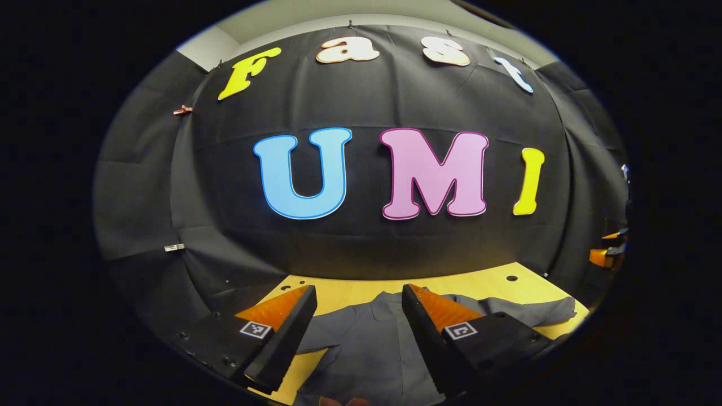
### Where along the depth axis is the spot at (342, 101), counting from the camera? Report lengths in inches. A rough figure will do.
Approximately 19 in

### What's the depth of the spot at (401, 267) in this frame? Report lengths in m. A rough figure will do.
Approximately 0.62 m

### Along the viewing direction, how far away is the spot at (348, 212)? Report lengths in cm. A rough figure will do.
Approximately 57 cm

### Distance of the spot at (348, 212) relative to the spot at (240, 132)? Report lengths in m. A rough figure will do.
Approximately 0.53 m

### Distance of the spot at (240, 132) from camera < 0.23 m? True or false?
False

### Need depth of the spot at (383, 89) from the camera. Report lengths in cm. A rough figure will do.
Approximately 45 cm

